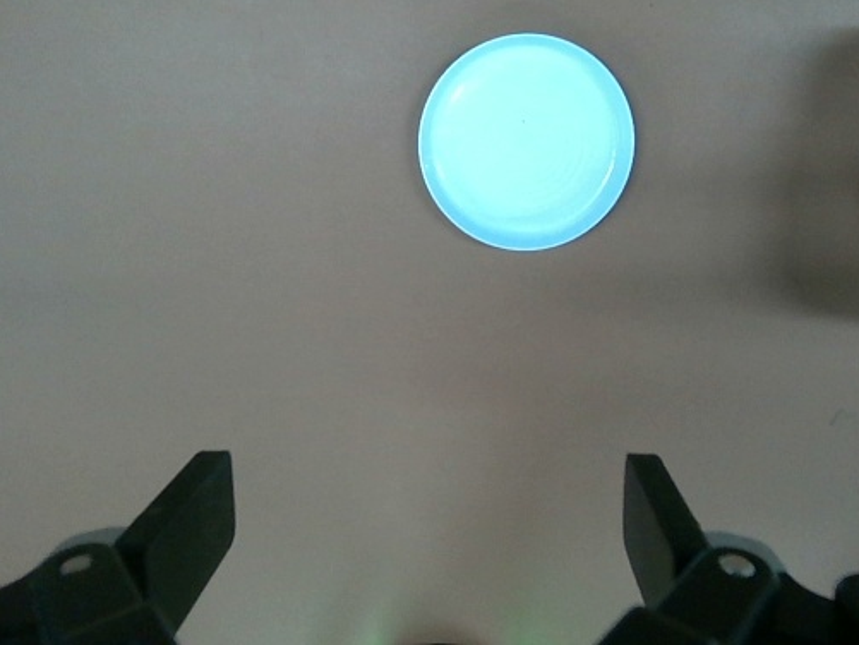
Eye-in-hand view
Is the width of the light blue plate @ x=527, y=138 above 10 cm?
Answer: Yes.
